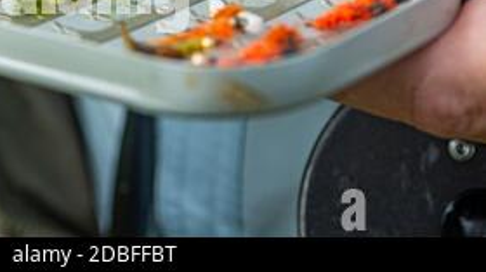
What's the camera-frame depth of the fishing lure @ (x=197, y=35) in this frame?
47.2 cm
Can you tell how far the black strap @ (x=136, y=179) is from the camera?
66.8 cm
